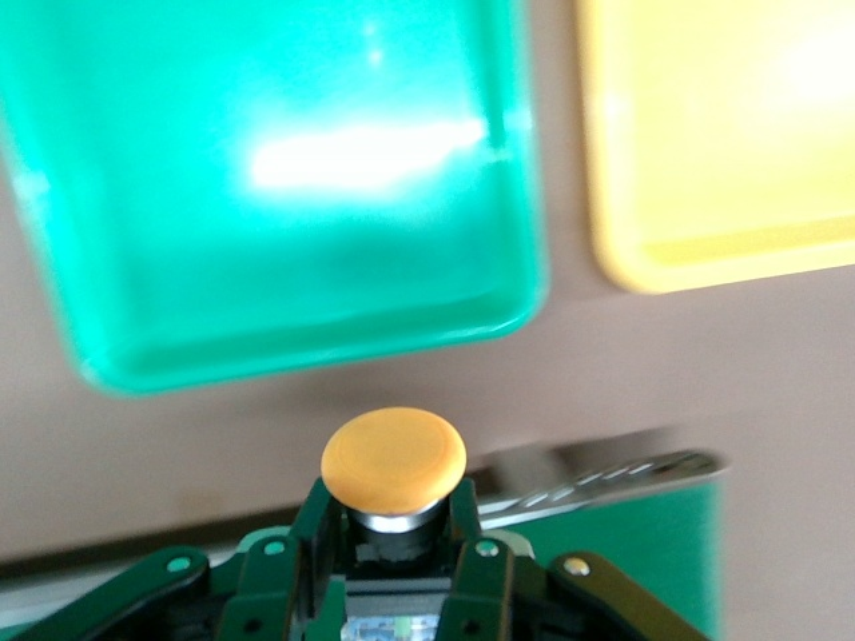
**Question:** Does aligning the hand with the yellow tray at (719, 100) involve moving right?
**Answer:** Yes.

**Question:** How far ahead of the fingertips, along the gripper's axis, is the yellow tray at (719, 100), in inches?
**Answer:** 5.8 in.

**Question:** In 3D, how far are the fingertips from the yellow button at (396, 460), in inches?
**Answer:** 1.3 in.

